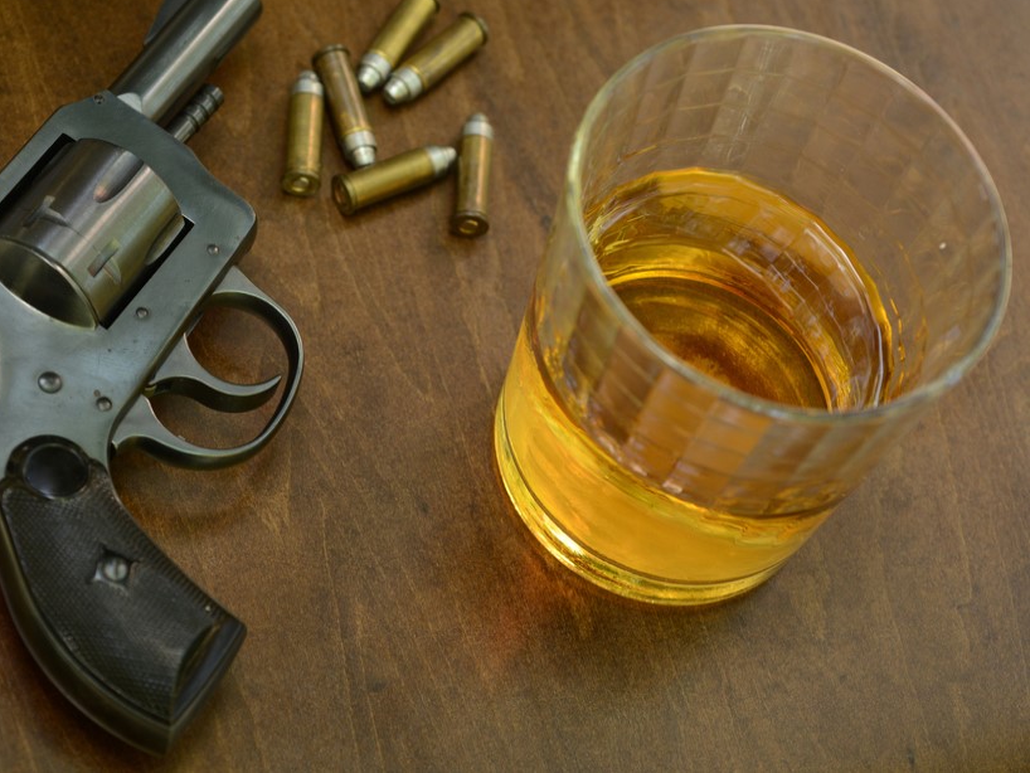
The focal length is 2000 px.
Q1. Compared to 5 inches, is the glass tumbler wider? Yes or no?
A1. no

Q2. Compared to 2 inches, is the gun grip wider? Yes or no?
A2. no

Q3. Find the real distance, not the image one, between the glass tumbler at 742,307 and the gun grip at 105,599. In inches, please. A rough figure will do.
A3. The distance is about 6 inches.

